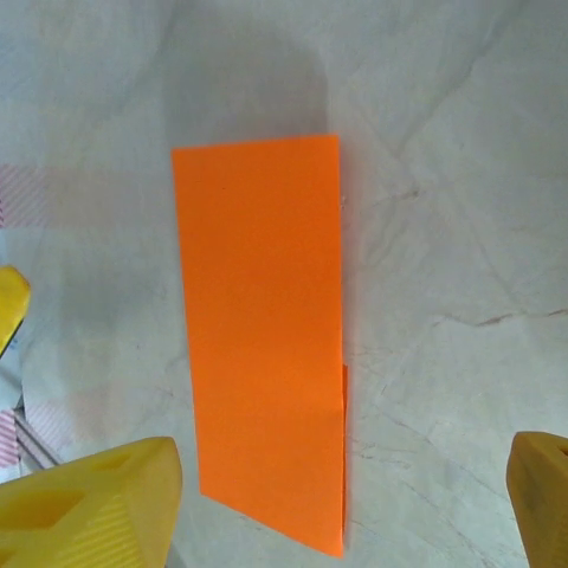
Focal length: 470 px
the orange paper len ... 192 millimeters
